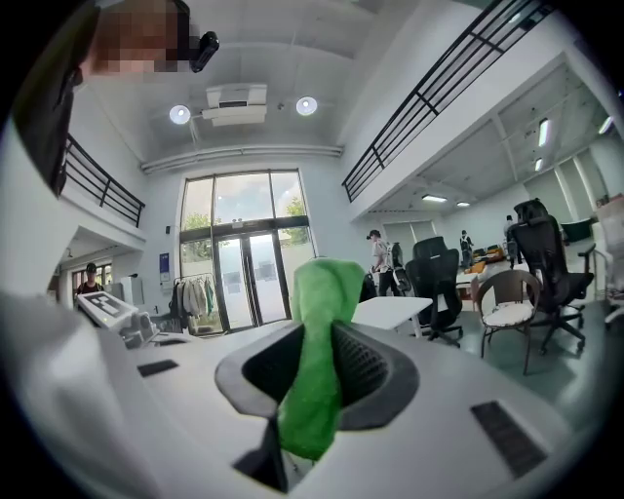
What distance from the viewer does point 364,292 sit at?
311.9 centimetres

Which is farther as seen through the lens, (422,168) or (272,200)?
(272,200)

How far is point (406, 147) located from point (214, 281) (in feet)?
15.993

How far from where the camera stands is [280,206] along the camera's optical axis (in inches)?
161.18

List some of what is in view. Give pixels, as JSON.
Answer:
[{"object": "cloth", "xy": [317, 370]}]

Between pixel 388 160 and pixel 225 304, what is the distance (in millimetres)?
5033

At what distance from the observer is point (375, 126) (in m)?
2.755

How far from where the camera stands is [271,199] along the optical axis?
159.66 inches

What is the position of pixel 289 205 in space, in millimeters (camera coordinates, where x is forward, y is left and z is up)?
(4182, 848, 1262)

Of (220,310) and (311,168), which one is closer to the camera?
(220,310)

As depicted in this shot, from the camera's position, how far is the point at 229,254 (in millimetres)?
3387

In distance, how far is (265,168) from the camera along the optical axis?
4.169 m

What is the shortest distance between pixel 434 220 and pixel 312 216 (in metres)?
5.442

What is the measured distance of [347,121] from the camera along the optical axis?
3.595 metres

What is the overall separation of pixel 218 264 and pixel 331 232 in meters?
3.059

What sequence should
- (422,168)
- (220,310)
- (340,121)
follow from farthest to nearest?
(340,121) → (220,310) → (422,168)

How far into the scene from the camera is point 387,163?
2.814 metres

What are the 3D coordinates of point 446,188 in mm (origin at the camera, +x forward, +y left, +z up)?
(3253, -3678, 1709)
